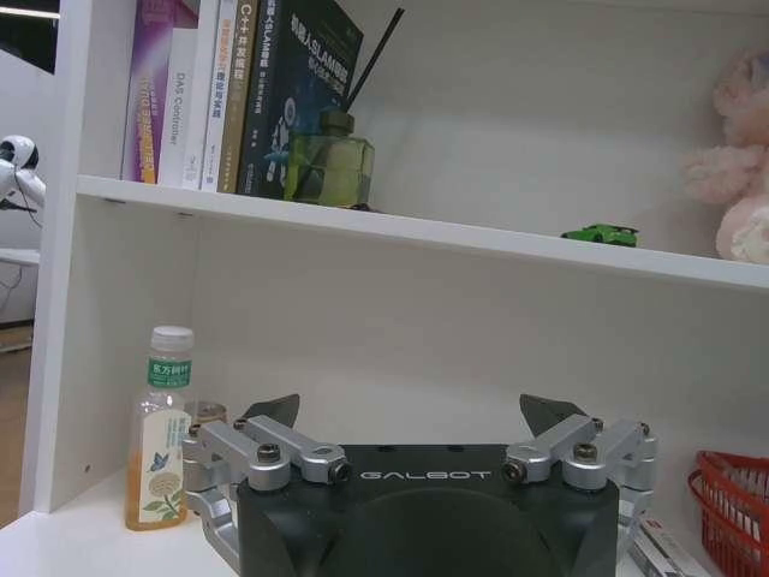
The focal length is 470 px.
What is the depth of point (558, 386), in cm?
63.9
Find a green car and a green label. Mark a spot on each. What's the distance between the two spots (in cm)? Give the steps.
Green car: at (598, 233), depth ≈ 44.7 cm
Green label: at (164, 373), depth ≈ 47.0 cm
Gap in the image plane ≈ 44.5 cm
Depth gap = 47.0 - 44.7 = 2.3 cm
Distance = √(gap in the image plane² + depth gap²) = √(44.5² + 2.3²) = 44.6 cm
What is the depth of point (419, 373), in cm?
66.1
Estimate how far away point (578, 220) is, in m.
0.619
